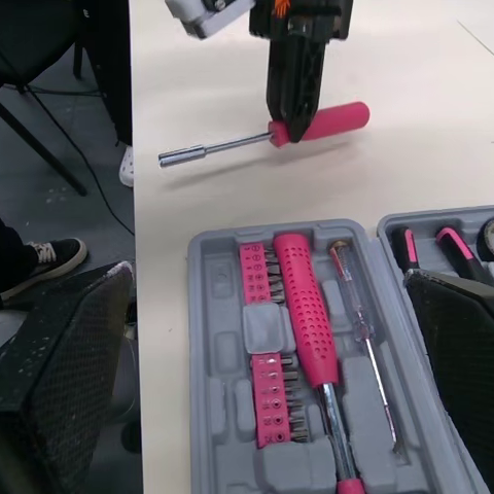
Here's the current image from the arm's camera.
Can the hand, opened 0.4 inches, get around the pink perforated handle at (316, 349)? No.
